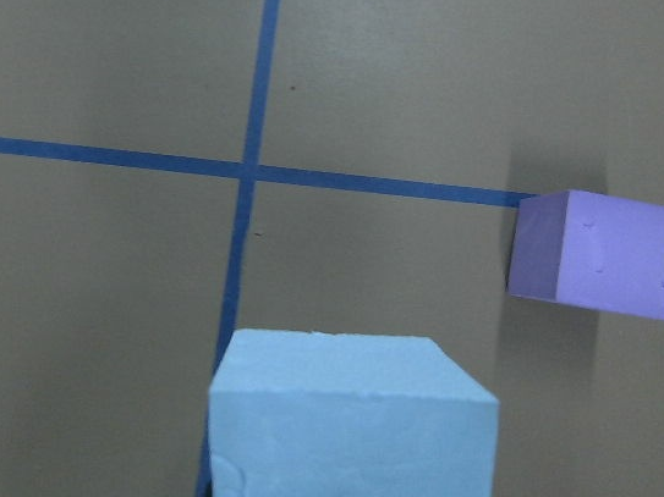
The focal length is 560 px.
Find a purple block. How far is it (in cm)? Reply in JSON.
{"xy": [594, 252], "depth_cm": 30.3}
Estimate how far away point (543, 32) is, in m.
0.38
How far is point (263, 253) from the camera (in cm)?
35.4
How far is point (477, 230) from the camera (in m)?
0.36
